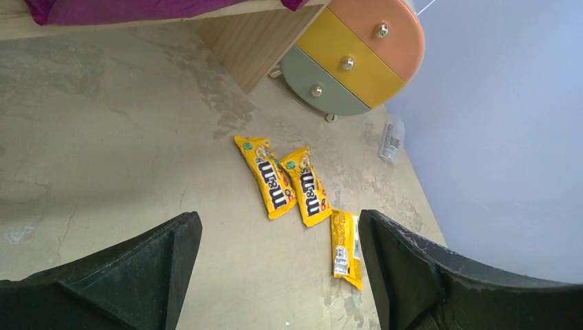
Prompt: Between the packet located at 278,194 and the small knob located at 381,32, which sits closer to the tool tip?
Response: The packet.

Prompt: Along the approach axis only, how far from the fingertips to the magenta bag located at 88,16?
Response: 6 centimeters.

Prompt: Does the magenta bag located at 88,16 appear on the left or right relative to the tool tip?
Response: Left.

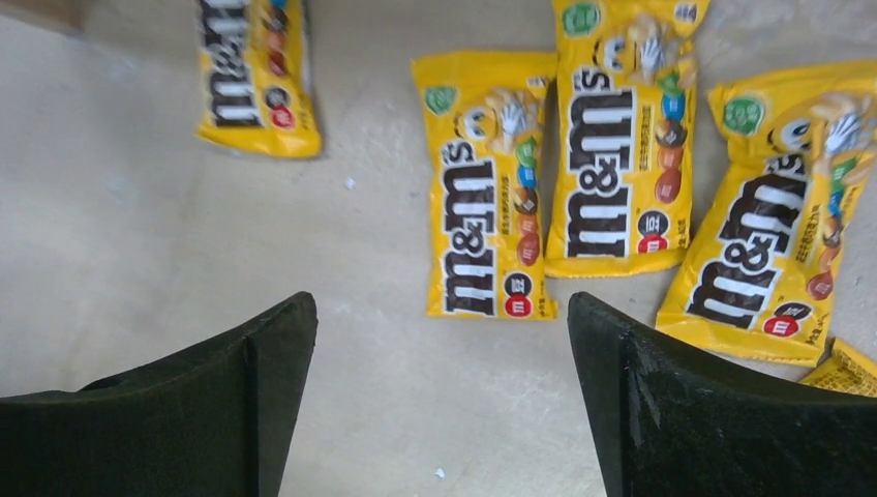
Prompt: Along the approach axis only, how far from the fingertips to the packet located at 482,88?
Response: 10 centimeters.

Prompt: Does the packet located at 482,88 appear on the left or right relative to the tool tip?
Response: Right.

